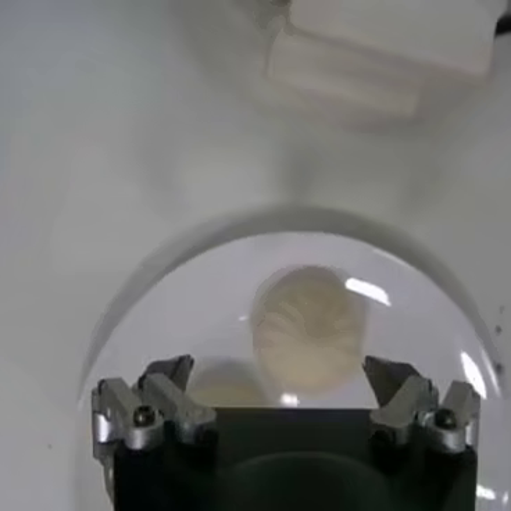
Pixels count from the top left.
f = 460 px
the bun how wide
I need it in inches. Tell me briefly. In reality, the bun is 3.4 inches wide.
